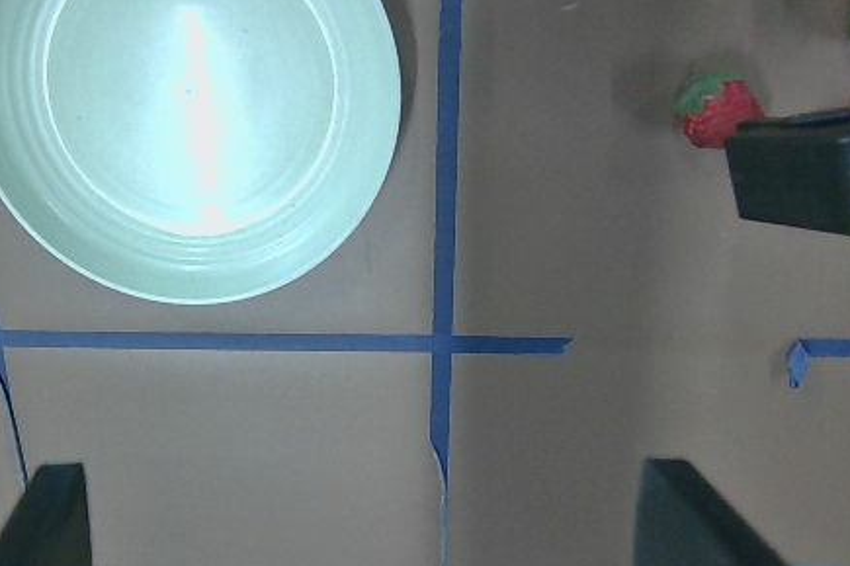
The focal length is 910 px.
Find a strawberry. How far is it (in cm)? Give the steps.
Location: (712, 106)
Opposite edges: (684, 130), (745, 84)
Apparent span = √((745 − 684)² + (130 − 84)²) = 76 px
Actual span ≈ 3.0 cm
Distance = focal length × actual span ÷ apparent span = 910 × 3.0 ÷ 76 = 35.9 cm
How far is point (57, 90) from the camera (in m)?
0.427
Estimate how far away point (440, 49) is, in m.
0.408
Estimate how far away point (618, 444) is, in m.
0.469
